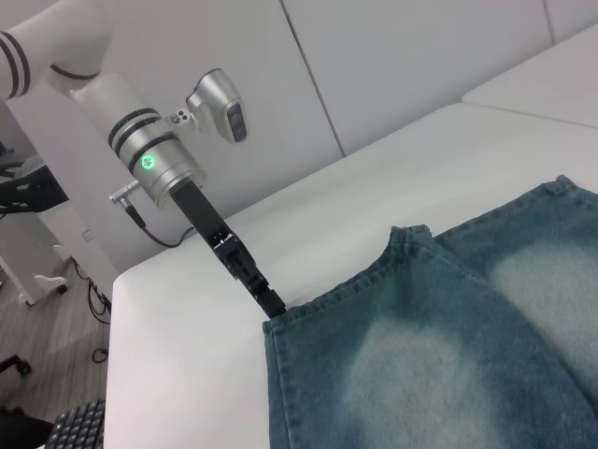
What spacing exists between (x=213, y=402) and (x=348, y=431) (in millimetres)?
143

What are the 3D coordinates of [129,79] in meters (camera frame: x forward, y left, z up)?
(0.770, 0.237, 0.197)

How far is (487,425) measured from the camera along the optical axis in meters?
0.347

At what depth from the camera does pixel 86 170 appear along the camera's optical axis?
0.800 metres

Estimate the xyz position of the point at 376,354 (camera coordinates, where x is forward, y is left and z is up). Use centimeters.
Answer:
(44.9, -5.6, -10.2)

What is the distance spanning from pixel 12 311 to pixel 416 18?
3186 millimetres

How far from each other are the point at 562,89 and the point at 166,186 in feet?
1.835

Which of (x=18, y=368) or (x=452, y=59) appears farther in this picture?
(x=18, y=368)

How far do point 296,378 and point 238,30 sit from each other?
1.694 feet

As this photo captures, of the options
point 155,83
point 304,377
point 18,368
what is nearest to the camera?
point 304,377

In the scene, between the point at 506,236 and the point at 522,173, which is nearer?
the point at 506,236

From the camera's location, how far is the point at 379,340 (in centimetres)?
46.1

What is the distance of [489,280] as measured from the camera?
0.468 metres

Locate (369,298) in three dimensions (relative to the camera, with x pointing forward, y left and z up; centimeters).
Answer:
(51.9, -5.9, -6.7)

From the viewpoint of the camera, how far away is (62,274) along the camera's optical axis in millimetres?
3520

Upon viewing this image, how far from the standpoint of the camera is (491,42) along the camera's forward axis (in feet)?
2.975

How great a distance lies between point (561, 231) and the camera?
0.486 metres

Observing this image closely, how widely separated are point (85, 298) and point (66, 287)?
371 mm

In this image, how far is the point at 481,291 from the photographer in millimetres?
442

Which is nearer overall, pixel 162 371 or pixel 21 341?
pixel 162 371

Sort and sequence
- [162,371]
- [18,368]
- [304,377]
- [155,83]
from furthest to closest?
[18,368], [155,83], [162,371], [304,377]

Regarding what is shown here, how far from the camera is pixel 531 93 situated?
80.1 cm

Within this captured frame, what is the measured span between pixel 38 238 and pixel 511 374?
140.81 inches
